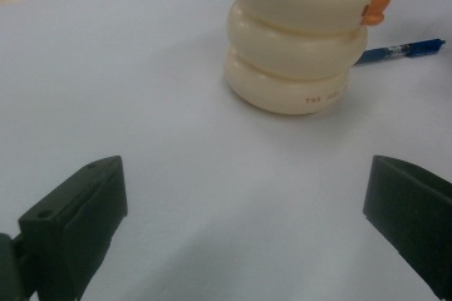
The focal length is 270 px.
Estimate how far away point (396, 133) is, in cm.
21.1
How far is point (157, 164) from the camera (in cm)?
17.7
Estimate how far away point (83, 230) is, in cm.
6.5
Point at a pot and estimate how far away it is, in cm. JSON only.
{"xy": [295, 53], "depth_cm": 17.1}
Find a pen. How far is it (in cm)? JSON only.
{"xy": [398, 52], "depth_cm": 28.5}
